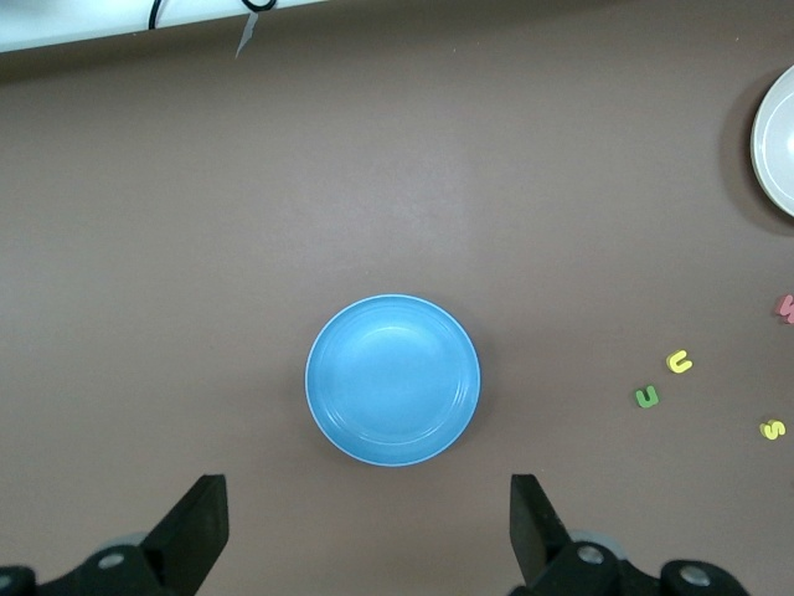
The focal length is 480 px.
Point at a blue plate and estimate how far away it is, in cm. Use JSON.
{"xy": [392, 369], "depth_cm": 56.4}
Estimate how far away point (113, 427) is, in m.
0.566
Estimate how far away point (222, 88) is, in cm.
54.5
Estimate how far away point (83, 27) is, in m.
0.532
